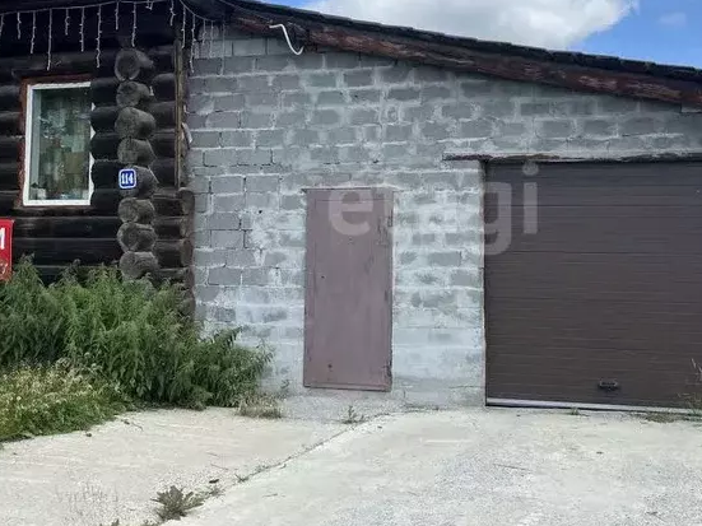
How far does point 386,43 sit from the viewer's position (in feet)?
29.0

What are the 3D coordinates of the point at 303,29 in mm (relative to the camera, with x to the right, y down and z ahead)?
(-475, -2374, 9270)

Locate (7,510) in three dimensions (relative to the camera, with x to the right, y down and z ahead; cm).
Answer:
(-197, 142, 559)

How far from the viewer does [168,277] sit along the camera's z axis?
9810 millimetres

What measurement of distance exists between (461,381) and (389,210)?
1.81 meters

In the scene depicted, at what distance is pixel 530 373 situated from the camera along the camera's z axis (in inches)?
341

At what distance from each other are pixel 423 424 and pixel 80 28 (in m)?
5.66

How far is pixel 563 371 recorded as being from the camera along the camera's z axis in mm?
8545

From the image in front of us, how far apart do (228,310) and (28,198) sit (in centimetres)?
271

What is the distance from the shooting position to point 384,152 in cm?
911

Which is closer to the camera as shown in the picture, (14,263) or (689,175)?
(689,175)

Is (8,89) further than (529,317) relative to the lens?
Yes

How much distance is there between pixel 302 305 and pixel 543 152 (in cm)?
290

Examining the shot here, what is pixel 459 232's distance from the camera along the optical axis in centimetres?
881

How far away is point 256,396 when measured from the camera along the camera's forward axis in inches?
365

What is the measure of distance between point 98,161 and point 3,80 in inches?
64.9

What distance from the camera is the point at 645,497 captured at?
5578 mm

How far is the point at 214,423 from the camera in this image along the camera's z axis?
8.26 metres

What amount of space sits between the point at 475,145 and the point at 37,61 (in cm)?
510

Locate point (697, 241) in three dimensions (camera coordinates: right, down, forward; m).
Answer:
(3.14, -0.19, 8.05)

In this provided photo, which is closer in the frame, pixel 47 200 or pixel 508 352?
pixel 508 352
